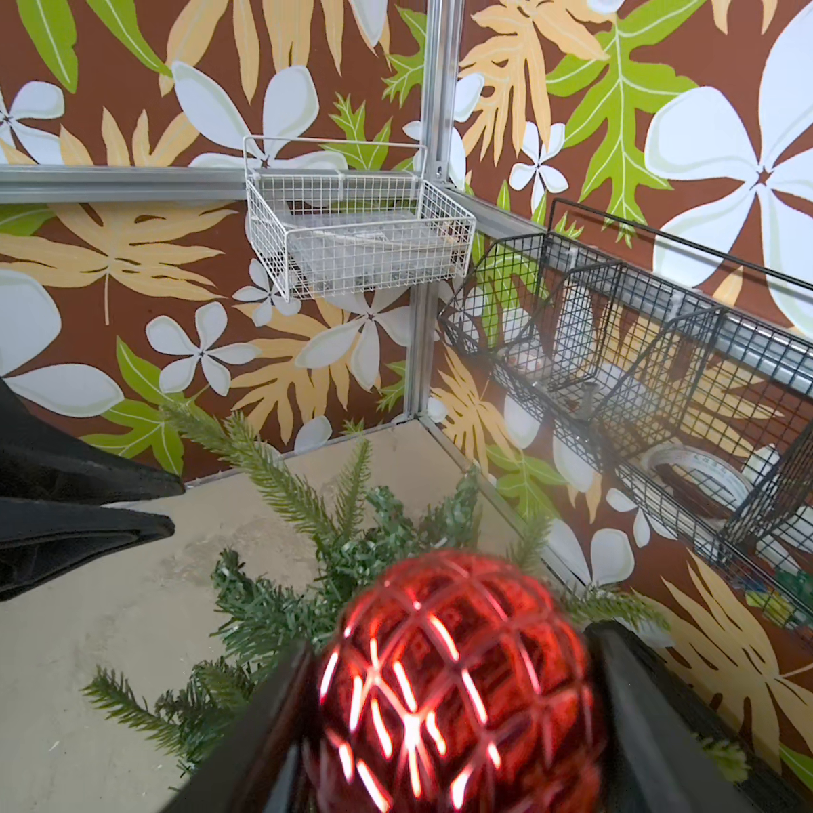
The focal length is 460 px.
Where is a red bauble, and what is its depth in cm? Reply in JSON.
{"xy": [462, 721], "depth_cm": 6.5}
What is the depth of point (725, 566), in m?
0.310
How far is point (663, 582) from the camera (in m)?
0.546
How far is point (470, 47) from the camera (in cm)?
61.0
